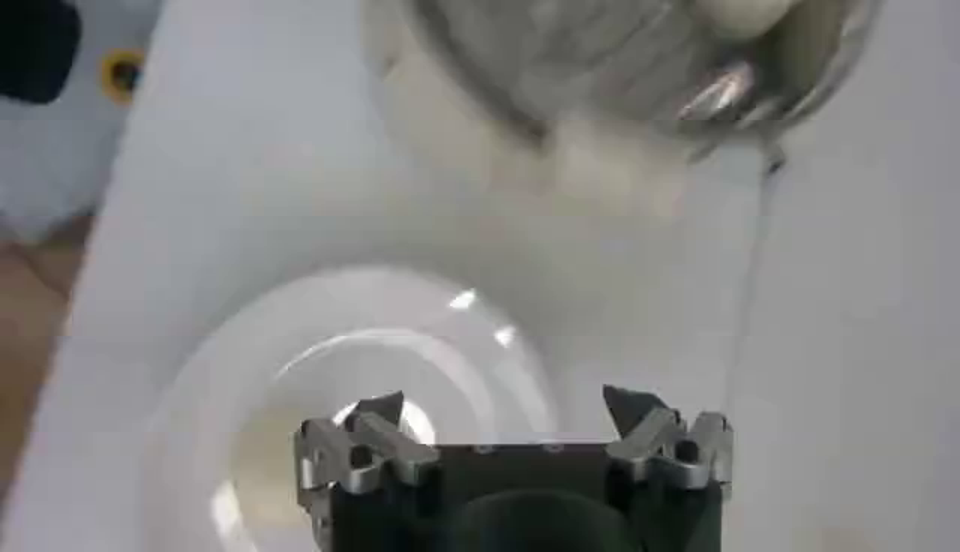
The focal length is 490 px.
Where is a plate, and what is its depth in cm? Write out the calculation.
Position in the image: (299, 377)
Endpoints: (152, 488), (504, 316)
Size in pixels = √((504 − 152)² + (488 − 316)²) = 392 px
True size ≈ 27.8 cm
Depth = focal length × true size ÷ size in pixels = 490 × 27.8 ÷ 392 = 34.8 cm
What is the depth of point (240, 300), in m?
0.361
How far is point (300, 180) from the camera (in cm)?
37.9
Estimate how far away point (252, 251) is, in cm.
36.6
